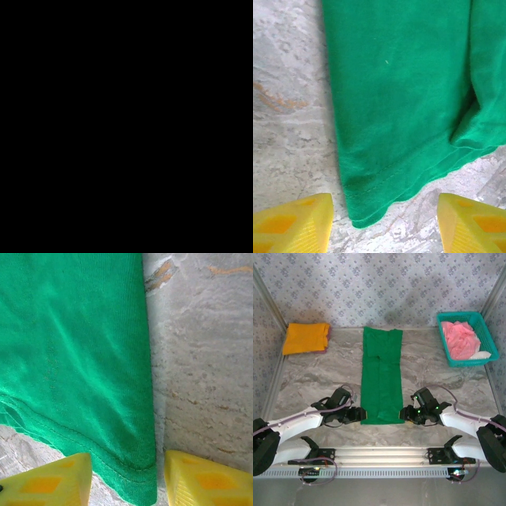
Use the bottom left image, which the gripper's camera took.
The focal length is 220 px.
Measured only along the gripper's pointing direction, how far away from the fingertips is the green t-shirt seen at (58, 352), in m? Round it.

0.03 m

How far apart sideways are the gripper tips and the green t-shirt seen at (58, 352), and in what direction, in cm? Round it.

3 cm to the left

